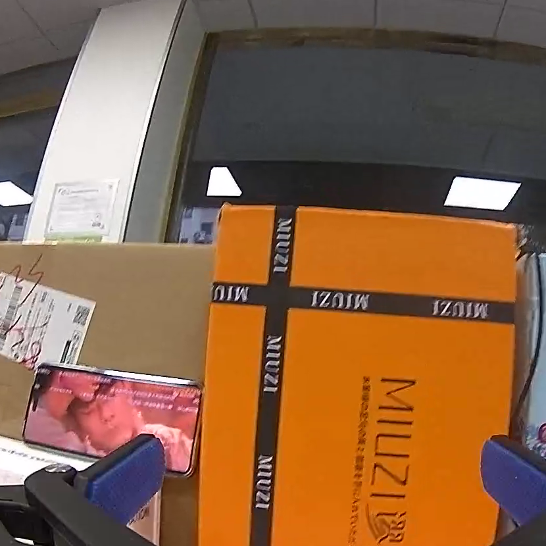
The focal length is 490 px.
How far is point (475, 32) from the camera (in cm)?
218.6
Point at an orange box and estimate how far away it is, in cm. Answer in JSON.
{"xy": [361, 335], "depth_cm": 32.6}
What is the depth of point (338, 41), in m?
2.341
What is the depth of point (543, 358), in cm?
34.3
